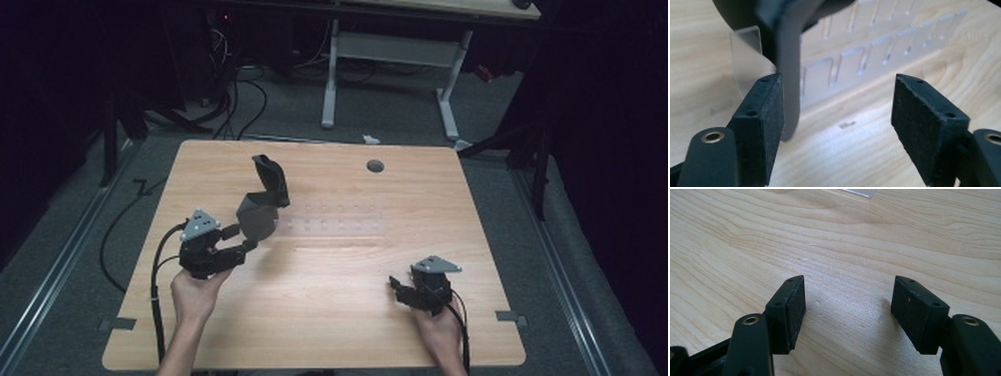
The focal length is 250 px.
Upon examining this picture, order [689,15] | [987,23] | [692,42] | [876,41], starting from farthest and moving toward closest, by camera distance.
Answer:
1. [987,23]
2. [689,15]
3. [692,42]
4. [876,41]

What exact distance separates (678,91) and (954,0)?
0.514 meters

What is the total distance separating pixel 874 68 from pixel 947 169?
0.211 meters

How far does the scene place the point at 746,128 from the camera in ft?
0.235

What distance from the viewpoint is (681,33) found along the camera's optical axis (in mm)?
286

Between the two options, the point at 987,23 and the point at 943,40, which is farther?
the point at 987,23

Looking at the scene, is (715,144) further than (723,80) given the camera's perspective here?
No

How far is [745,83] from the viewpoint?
0.843ft

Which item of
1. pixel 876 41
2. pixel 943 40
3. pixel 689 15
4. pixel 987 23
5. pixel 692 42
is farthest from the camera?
pixel 987 23

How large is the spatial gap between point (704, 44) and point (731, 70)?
0.183 feet

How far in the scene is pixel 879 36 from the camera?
1.217 feet

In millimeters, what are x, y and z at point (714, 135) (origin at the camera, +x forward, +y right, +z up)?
(67, -34, -12)

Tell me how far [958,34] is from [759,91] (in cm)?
41.5

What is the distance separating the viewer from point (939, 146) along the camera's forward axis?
76 millimetres

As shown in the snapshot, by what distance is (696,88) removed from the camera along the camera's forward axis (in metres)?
0.242

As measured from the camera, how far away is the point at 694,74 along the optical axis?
253 mm

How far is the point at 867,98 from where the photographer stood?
285 mm

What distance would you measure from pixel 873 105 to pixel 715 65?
0.182 metres

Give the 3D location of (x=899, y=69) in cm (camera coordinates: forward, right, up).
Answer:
(32.9, 8.1, 3.1)

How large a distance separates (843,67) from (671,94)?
0.170 m

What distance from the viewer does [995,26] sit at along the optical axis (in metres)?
0.465

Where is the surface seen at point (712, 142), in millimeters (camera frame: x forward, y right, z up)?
(63, -32, -13)

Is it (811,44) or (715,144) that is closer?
(715,144)
